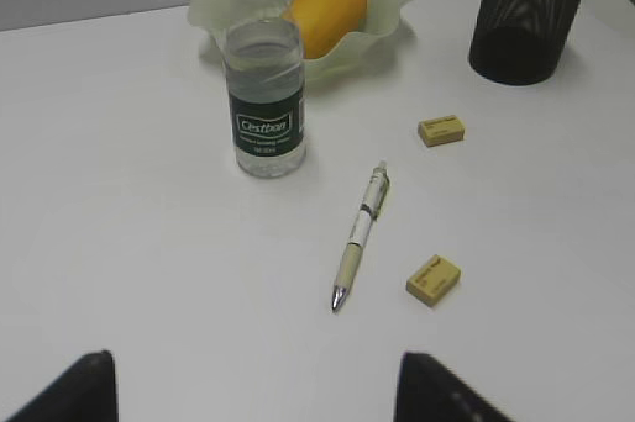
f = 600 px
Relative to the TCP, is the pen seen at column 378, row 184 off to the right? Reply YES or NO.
YES
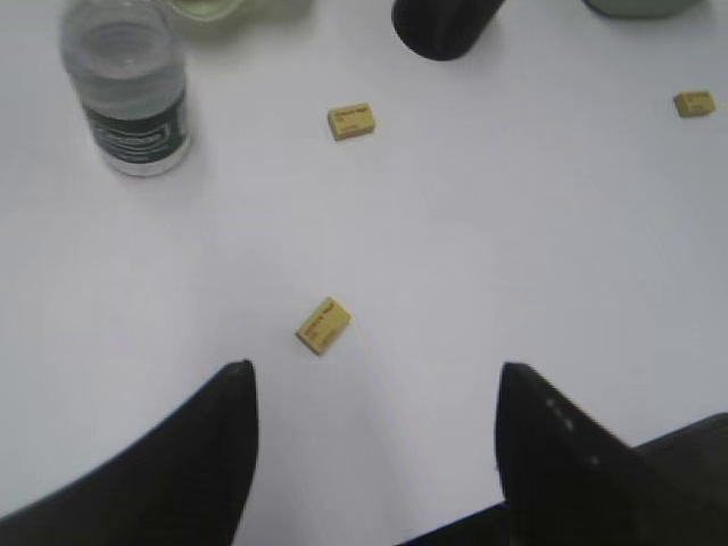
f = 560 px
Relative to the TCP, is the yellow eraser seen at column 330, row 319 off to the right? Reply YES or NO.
NO
